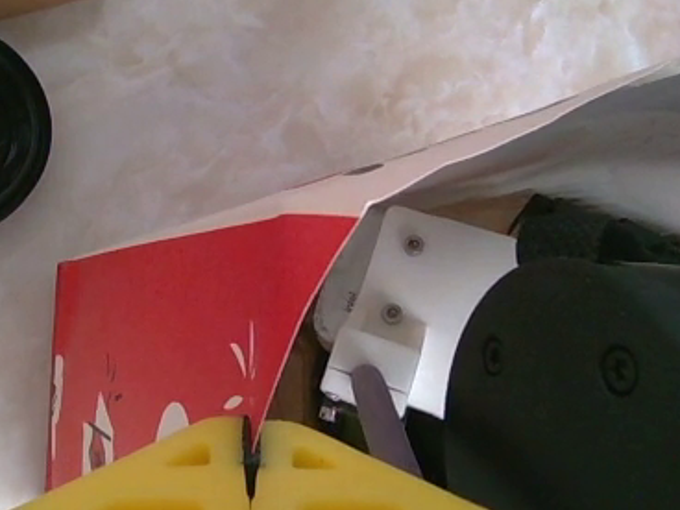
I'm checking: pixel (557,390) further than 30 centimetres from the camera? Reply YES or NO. NO
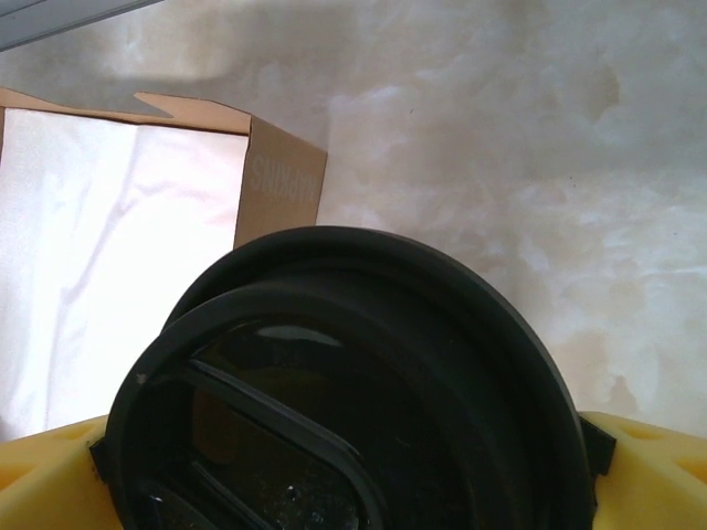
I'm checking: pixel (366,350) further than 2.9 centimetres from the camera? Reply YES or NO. YES
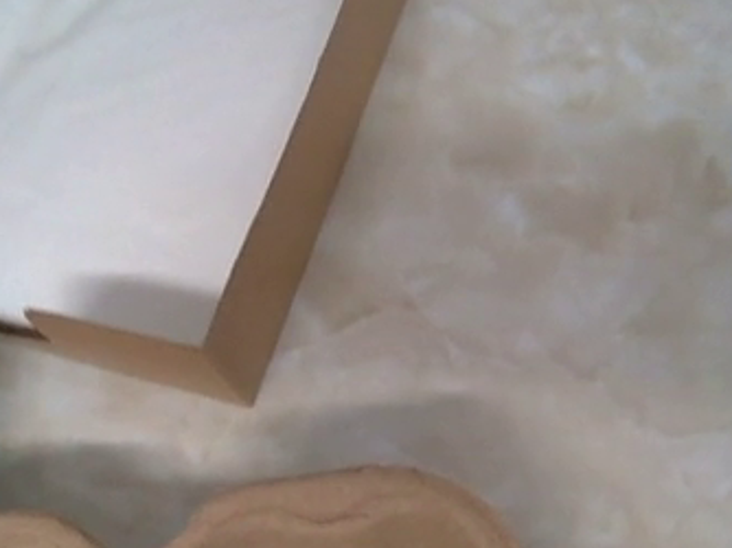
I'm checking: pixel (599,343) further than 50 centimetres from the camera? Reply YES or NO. NO
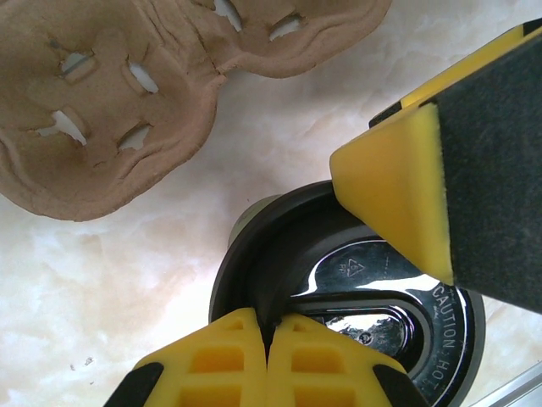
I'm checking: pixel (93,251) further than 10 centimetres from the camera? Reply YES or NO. YES
